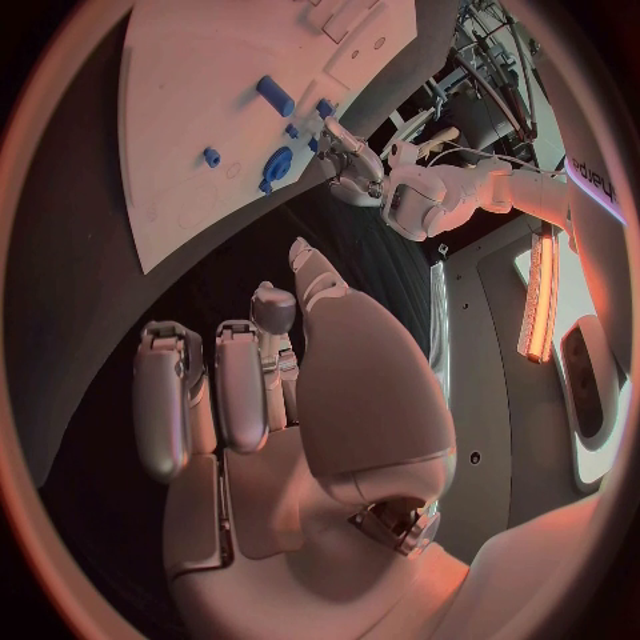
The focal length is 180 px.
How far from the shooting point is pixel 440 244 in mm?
2333

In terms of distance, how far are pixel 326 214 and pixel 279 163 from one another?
32.93 inches

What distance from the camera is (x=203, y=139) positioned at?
106mm

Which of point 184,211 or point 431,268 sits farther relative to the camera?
point 431,268

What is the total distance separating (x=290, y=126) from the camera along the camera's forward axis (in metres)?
0.201

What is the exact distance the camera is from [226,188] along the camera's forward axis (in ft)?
0.687

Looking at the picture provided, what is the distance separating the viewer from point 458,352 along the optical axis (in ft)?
4.464

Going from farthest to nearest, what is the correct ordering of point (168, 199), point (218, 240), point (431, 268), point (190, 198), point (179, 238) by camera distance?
point (431, 268) > point (218, 240) > point (179, 238) > point (190, 198) > point (168, 199)

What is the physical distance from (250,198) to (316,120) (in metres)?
0.162

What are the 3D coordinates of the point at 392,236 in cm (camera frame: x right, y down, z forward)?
(79.9, -68.6, 168.1)

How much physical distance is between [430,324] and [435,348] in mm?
319

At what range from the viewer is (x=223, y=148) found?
0.450 ft

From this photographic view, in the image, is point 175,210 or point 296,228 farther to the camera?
point 296,228

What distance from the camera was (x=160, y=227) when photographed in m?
0.147

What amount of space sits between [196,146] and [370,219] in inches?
60.89

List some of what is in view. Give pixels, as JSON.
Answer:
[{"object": "lit orange light strip", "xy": [540, 298]}, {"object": "pale wall", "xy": [495, 387]}]

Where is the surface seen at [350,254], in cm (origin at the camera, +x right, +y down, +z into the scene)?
(21.7, -32.9, 108.5)

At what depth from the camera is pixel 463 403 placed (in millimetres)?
1072
